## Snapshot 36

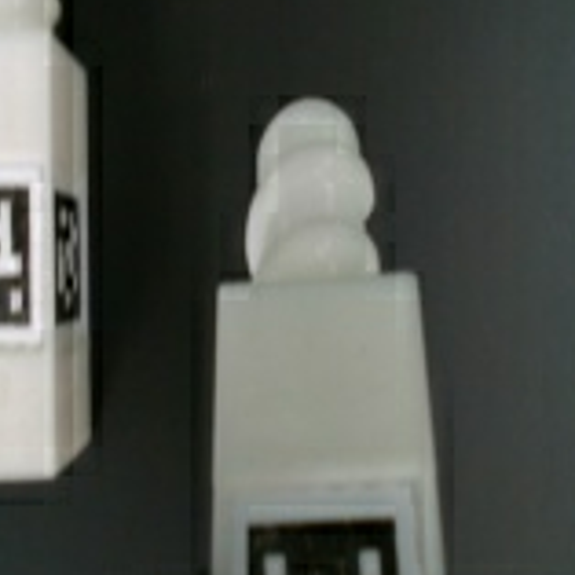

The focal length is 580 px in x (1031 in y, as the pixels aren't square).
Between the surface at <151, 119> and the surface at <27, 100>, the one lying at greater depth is the surface at <151, 119>.
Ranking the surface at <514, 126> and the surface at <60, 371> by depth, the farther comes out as the surface at <514, 126>.
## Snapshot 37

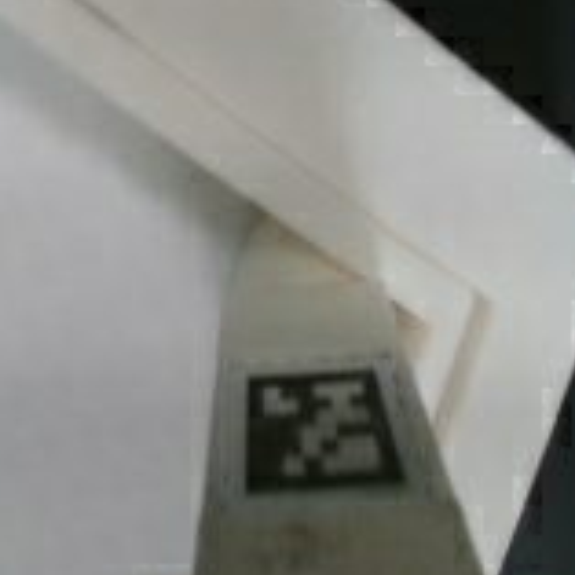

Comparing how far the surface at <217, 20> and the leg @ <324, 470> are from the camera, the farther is the surface at <217, 20>.
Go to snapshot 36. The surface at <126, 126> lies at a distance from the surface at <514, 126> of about 11.6 cm.
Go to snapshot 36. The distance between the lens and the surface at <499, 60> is 17.7 cm.
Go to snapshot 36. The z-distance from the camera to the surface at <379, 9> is 17.6 cm.
